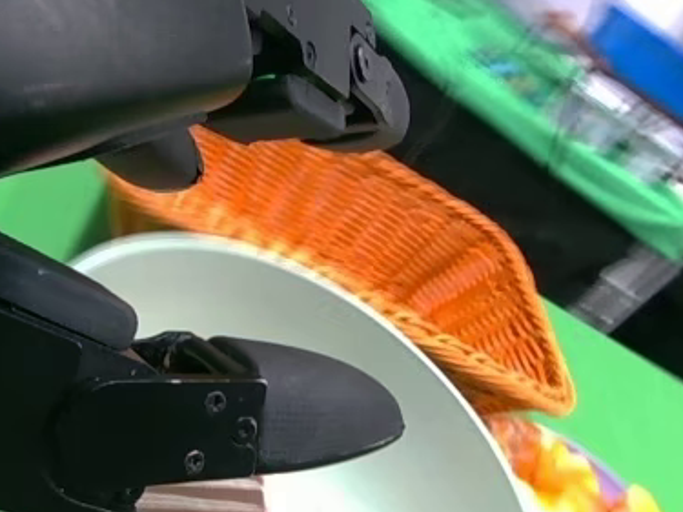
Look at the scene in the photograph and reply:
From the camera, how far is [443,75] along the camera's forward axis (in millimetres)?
965

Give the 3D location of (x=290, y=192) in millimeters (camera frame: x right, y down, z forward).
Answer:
(-36, -44, 500)

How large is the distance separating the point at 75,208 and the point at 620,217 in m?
0.854

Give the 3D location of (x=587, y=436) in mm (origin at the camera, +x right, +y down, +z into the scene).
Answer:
(189, 139, 564)

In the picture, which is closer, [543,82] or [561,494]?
[561,494]

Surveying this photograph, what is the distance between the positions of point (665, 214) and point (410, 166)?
0.368 m

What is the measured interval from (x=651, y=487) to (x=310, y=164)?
36.1 centimetres

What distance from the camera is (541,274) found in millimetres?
1115

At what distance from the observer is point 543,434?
424mm

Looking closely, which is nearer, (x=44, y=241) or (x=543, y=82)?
(x=44, y=241)

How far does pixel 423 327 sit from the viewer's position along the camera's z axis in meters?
0.360

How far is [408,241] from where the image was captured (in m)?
0.526

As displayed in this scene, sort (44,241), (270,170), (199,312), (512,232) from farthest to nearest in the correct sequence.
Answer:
(512,232)
(270,170)
(44,241)
(199,312)

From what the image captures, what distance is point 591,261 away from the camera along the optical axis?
3.626 ft

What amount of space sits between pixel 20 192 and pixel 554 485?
34.2 cm

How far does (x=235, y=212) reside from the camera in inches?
19.61

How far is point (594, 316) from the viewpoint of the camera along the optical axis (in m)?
1.154

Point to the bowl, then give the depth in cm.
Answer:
(439,489), 31.7 cm
